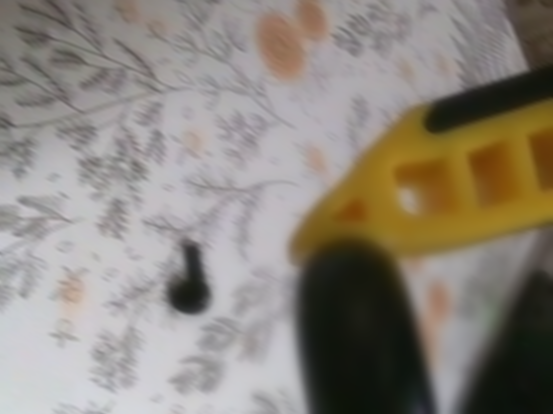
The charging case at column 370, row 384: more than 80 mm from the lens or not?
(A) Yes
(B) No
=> (A) Yes
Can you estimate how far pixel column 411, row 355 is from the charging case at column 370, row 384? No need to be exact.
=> 9 mm
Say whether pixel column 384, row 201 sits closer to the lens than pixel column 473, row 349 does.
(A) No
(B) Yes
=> (B) Yes
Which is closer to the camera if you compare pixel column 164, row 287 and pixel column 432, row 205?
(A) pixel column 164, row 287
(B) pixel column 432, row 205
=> (B) pixel column 432, row 205
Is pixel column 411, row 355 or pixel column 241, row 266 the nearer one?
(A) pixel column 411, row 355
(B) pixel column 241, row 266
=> (A) pixel column 411, row 355
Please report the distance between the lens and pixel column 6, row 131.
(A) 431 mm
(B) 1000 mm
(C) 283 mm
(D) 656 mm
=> (C) 283 mm
